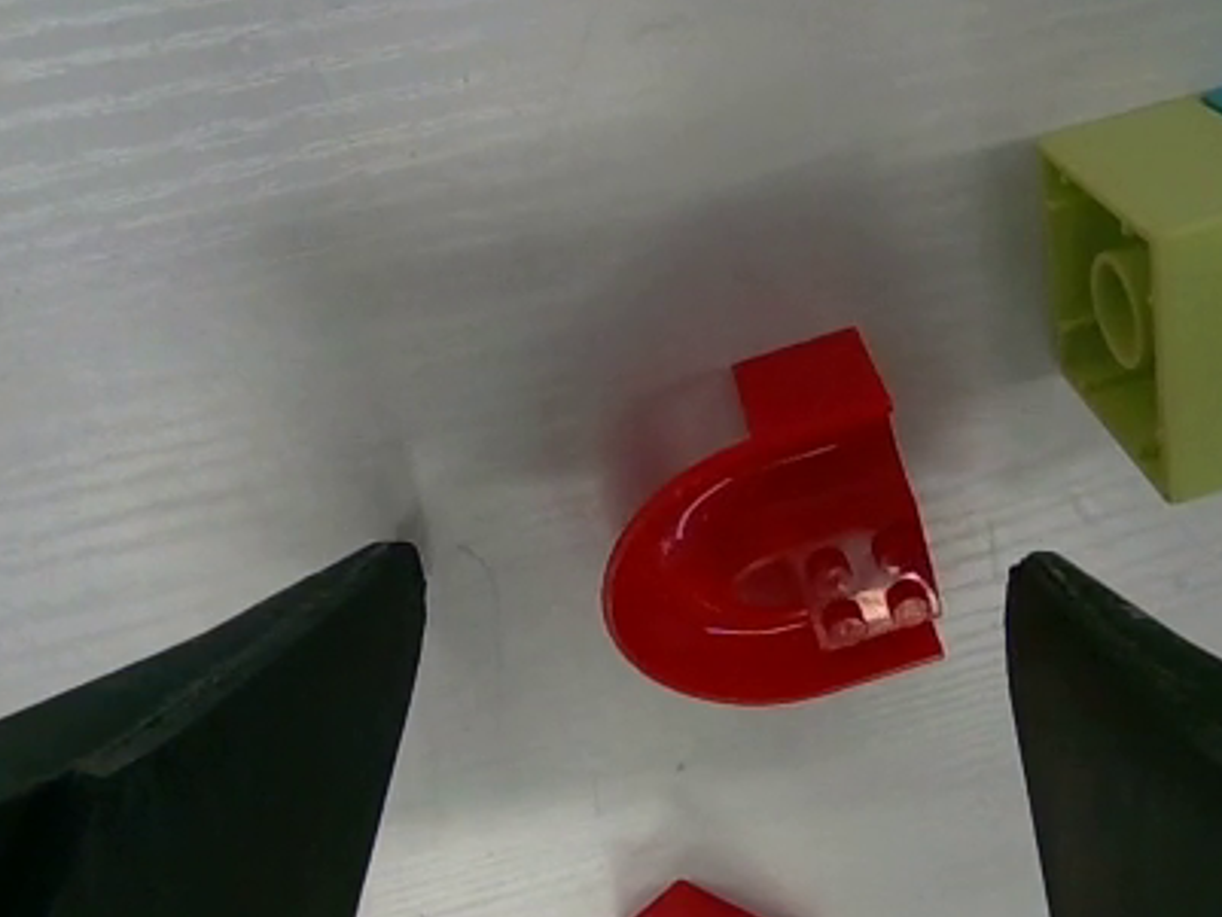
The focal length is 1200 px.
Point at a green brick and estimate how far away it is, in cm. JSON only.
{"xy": [1193, 233], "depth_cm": 11.1}
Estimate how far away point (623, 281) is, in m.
0.137
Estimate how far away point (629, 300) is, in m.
0.139
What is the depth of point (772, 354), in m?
0.144
